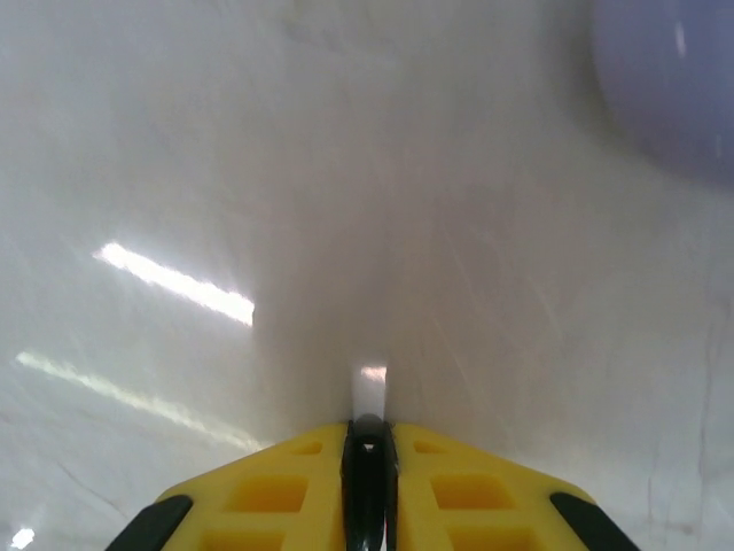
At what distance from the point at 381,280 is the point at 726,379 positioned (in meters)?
0.07

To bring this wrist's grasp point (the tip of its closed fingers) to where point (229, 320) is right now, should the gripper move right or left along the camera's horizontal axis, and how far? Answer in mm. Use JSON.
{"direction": "left", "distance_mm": 25}

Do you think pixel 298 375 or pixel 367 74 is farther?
pixel 298 375

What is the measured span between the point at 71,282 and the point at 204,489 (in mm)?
44

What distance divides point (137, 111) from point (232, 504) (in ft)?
0.19

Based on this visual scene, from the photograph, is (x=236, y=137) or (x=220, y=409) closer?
(x=236, y=137)

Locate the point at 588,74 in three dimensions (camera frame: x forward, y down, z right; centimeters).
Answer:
(6.2, -2.8, 3.2)

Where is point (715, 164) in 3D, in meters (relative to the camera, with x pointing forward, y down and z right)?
(0.067, -0.017, 0.053)

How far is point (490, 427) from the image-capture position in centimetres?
9.0

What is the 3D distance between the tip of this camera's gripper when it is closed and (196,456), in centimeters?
3.7

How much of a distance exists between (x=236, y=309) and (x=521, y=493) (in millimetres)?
54

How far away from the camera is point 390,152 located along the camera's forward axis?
6.8 centimetres

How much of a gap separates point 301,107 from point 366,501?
0.219 feet

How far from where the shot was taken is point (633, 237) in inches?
2.84

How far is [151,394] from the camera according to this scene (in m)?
0.09

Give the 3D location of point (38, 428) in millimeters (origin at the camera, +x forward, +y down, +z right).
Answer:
(94, 32, -68)

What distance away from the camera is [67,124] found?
2.66 inches

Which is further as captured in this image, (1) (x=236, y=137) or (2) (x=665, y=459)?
(2) (x=665, y=459)

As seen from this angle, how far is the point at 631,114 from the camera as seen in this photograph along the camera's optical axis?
64mm

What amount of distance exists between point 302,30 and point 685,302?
0.08 metres

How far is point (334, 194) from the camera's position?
7.1 centimetres

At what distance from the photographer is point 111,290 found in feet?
0.26

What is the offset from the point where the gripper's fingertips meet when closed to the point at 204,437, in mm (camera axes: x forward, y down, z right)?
(0, -2, -34)

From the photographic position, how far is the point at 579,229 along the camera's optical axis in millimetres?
72

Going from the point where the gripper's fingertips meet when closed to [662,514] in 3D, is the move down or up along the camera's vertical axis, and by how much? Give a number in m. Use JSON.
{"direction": "down", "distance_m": 0.017}
